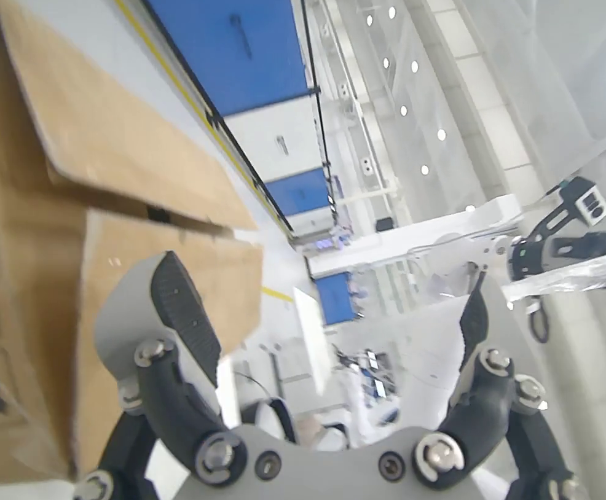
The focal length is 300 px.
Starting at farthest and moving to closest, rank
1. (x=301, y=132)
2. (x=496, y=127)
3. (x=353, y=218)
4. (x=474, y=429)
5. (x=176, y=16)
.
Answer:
(x=353, y=218), (x=496, y=127), (x=301, y=132), (x=176, y=16), (x=474, y=429)

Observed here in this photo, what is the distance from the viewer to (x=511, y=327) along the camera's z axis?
8.7cm

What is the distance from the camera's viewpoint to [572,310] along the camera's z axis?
4.729 metres

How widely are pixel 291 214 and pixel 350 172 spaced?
226.7 centimetres

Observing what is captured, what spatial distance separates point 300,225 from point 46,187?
5850mm

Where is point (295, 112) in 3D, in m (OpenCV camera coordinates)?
(-0.073, -1.463, 3.164)

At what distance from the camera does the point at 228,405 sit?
0.593m

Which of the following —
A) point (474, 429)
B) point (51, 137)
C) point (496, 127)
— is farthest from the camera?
point (496, 127)

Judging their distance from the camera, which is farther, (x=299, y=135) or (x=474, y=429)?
(x=299, y=135)

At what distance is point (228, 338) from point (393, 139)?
24.993 feet

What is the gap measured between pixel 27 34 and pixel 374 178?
24.254 ft

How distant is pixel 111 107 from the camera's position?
19.5 cm

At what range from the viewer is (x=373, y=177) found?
709.0cm

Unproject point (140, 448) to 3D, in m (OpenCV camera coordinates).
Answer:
(-0.044, 0.053, 0.078)

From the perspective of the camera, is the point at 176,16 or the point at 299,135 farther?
the point at 299,135

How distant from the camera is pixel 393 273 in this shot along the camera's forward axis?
771.4 centimetres

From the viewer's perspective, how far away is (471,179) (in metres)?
6.048

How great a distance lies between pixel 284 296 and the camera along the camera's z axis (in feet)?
14.292

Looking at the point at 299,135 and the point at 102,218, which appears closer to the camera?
the point at 102,218

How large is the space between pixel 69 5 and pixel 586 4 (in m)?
5.894

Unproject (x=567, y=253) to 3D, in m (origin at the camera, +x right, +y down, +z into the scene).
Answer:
(0.293, 0.004, 0.292)

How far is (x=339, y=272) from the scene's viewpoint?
284.11 inches

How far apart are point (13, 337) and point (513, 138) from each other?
7.092 meters
